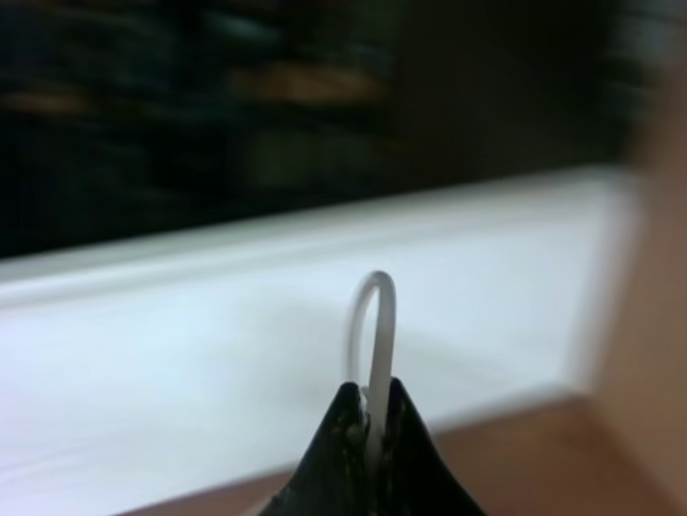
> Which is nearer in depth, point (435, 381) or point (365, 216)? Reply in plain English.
It's point (365, 216).
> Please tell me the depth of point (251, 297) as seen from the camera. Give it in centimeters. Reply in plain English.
Roughly 52.0 centimetres from the viewpoint.
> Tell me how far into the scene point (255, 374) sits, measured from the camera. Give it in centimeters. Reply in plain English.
Its depth is about 57.7 centimetres.
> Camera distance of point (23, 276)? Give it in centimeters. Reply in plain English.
46.9 centimetres.
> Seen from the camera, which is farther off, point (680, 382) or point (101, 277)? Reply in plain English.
Looks like point (680, 382).
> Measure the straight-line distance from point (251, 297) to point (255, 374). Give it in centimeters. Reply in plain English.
Just about 11.4 centimetres.
